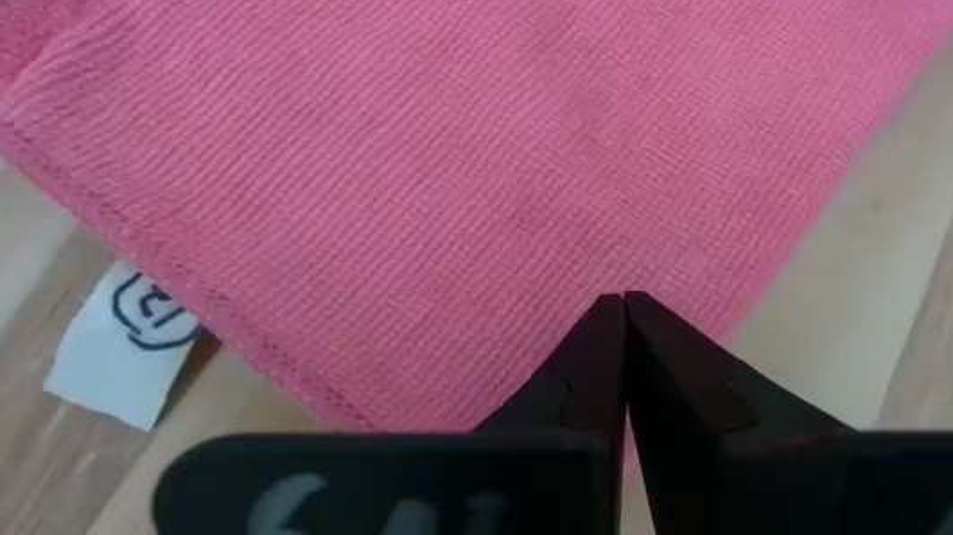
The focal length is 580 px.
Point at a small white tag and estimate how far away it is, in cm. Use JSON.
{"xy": [117, 347], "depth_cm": 11.1}
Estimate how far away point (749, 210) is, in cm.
13.1
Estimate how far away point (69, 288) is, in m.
0.112
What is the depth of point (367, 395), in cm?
11.1
